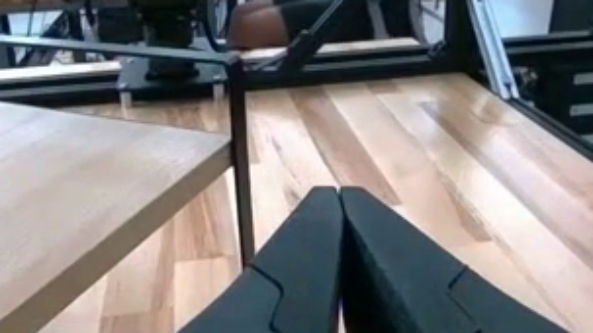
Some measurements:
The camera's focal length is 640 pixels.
[INFO] farther from lens, pixel (267, 232) or pixel (486, 79): pixel (486, 79)
[INFO] farther one between pixel (65, 226) and pixel (153, 67): pixel (153, 67)
[INFO] far object pixel (44, 145) vs pixel (572, 79): pixel (572, 79)
[INFO] pixel (355, 4) depth value (mm): 752
